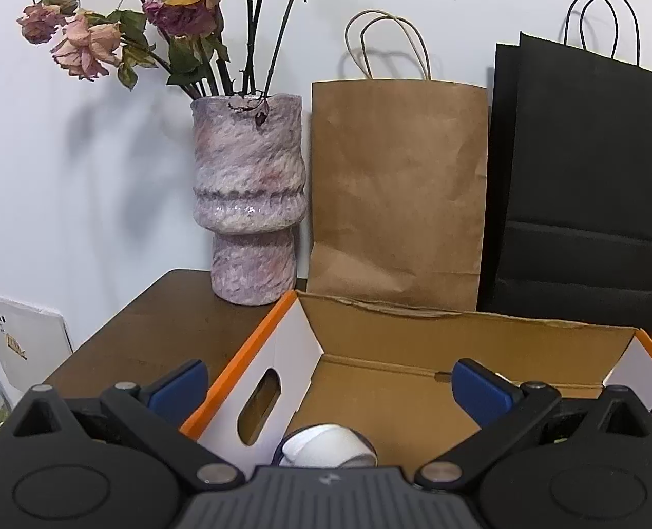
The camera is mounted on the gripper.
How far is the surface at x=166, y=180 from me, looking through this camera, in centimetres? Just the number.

53.1

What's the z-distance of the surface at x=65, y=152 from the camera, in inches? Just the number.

21.3

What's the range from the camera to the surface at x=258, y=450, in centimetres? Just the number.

22.2

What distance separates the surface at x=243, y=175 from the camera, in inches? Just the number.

14.8

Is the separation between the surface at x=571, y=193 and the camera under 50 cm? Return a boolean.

true

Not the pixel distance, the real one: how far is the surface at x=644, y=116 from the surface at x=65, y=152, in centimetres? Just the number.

84.7

